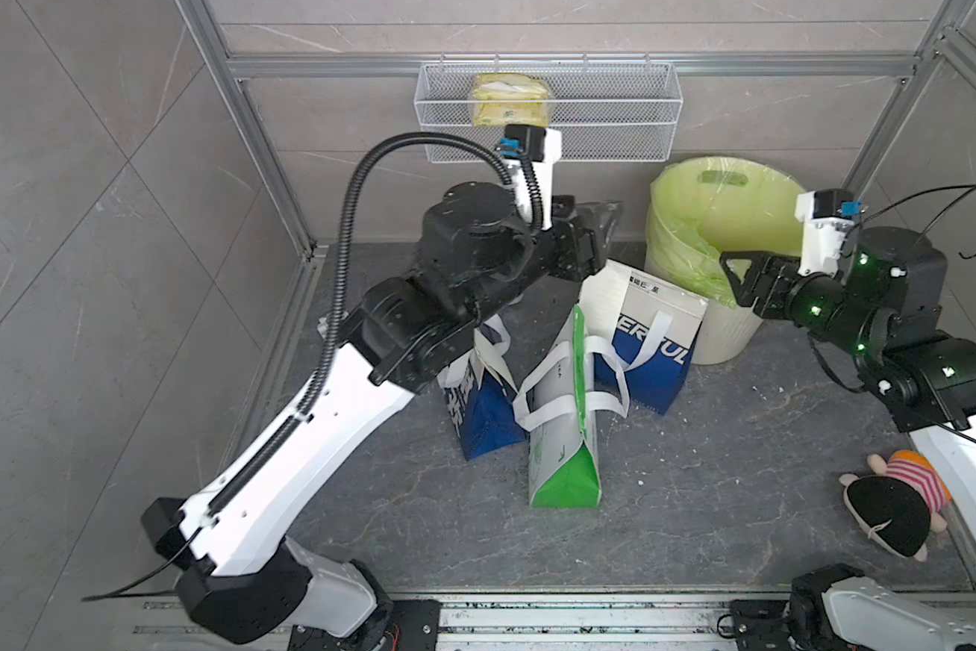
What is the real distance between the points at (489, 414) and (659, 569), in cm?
34.1
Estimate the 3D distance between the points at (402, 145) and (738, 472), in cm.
76.4
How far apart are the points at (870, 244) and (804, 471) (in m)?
0.56
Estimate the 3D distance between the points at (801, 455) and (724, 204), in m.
0.45
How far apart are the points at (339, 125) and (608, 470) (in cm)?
80.4
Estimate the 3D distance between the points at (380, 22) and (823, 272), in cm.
77.3
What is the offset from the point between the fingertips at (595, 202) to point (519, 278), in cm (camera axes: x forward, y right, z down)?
-10.5, -7.8, 8.3
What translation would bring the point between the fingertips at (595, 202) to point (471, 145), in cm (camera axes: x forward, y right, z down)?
-12.6, -11.8, -2.8
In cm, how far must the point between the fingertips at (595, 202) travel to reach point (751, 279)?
18.7
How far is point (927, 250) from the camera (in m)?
0.46
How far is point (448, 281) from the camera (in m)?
0.41
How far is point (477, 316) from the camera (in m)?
0.46
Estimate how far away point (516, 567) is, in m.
0.81
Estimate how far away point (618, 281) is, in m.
0.84
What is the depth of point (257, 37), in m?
0.91
